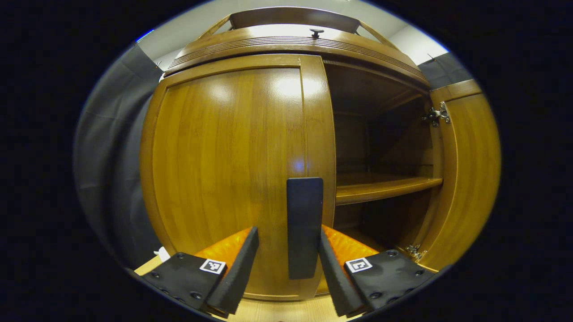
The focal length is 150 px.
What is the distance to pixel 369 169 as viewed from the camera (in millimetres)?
496

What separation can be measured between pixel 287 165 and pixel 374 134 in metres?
0.464

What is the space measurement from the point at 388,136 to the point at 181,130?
52.4 centimetres

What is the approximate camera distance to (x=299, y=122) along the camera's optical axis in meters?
0.158

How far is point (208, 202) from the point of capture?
154 mm

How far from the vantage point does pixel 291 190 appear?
122mm

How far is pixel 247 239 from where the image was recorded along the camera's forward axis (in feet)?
0.367

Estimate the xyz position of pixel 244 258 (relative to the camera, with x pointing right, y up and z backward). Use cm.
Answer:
(-3.1, -8.0, -8.1)

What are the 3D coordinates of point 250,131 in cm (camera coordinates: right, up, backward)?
(-4.1, 4.1, -15.5)

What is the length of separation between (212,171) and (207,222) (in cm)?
7.9

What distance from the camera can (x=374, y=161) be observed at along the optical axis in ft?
1.525

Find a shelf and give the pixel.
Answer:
(385,188)

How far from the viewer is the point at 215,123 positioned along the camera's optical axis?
152mm

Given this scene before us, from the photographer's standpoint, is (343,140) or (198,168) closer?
(198,168)

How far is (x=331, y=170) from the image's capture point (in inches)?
6.26

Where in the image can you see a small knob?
(316, 32)

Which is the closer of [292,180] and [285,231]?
[292,180]

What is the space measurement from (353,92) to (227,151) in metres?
0.311

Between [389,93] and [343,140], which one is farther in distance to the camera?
[343,140]
